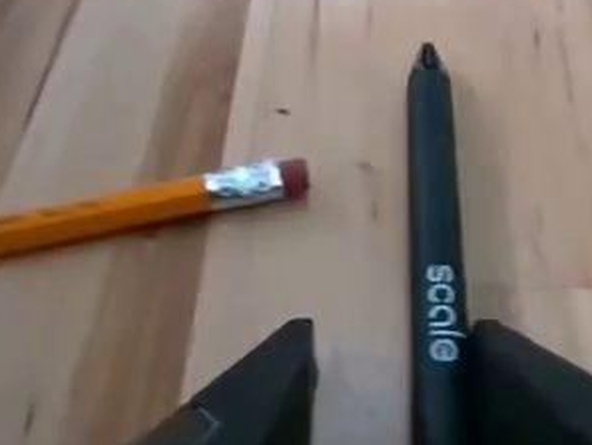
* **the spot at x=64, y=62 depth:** 0.16 metres
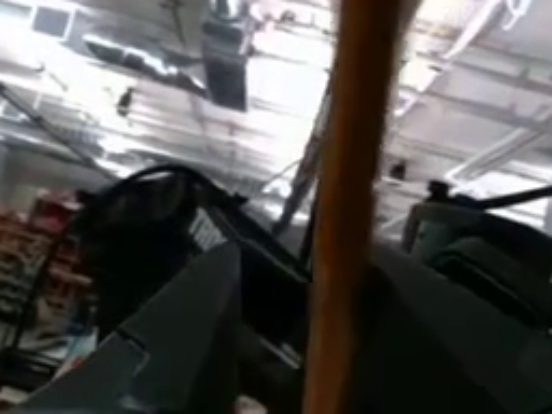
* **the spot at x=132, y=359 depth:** 0.07 metres
